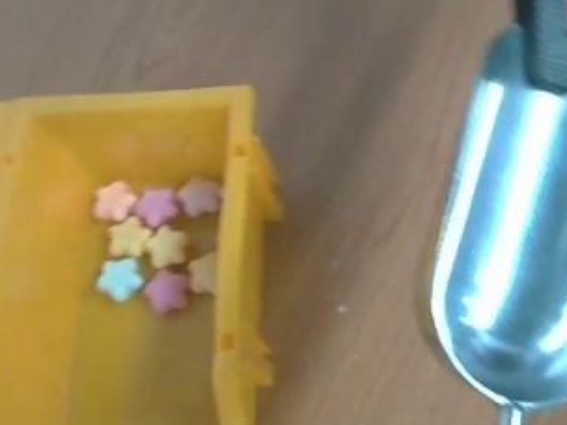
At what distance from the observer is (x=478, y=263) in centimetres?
20.6

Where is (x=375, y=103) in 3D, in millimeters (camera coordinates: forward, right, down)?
(420, 54, -62)

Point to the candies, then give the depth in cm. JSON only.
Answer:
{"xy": [155, 239], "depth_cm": 39.4}

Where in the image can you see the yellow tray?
[248,332]

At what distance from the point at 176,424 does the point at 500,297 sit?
0.21 meters

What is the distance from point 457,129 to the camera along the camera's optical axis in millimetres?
402

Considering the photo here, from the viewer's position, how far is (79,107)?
0.36 m

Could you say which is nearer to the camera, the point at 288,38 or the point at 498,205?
the point at 498,205

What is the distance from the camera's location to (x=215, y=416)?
362 millimetres

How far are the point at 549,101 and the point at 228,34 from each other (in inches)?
11.10

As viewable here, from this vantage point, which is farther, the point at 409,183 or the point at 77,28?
the point at 77,28

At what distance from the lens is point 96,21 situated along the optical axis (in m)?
0.49

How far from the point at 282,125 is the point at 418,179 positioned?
8.7cm

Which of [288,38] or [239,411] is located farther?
[288,38]

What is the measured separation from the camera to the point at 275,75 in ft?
1.45

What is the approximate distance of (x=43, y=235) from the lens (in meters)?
0.37

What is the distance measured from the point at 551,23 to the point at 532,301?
0.273 feet

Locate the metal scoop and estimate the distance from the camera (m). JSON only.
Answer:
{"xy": [541, 239], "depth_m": 0.207}

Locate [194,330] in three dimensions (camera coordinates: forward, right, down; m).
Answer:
(0.382, -0.045, 0.061)

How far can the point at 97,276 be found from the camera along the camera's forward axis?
40.4 cm
